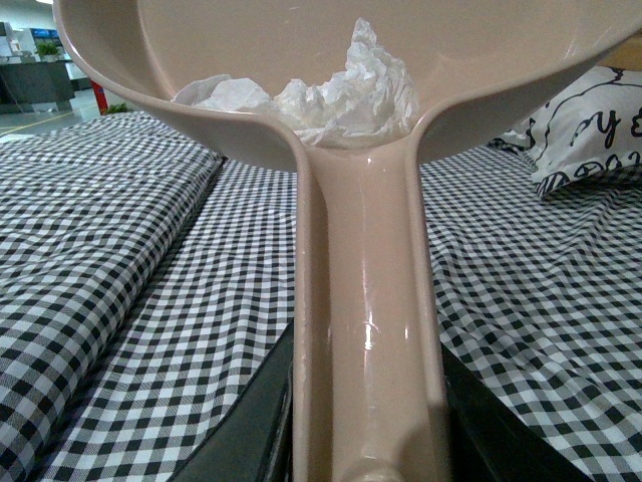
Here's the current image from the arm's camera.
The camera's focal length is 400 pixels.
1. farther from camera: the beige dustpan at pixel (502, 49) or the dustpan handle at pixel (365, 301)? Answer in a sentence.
As for the beige dustpan at pixel (502, 49) and the dustpan handle at pixel (365, 301), the farther away is the beige dustpan.
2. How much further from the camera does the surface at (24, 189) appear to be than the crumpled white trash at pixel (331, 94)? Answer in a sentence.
Behind the crumpled white trash at pixel (331, 94), at a greater camera distance, sits the surface at (24, 189), by 54.7 cm.
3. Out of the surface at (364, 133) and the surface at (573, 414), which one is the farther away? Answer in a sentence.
Out of the surface at (364, 133) and the surface at (573, 414), the one further from the camera is the surface at (573, 414).
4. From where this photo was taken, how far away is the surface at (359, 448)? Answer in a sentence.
From the lens, the surface at (359, 448) is about 7.1 cm away.
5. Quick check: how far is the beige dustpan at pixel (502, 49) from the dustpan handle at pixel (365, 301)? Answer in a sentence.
The Euclidean distance from the beige dustpan at pixel (502, 49) to the dustpan handle at pixel (365, 301) measures 15.2 cm.
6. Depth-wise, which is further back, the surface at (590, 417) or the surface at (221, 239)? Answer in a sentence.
Of the surface at (590, 417) and the surface at (221, 239), the more distant from the viewpoint is the surface at (221, 239).
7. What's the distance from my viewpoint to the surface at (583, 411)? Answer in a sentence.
The distance from the camera to the surface at (583, 411) is 33.2 cm.
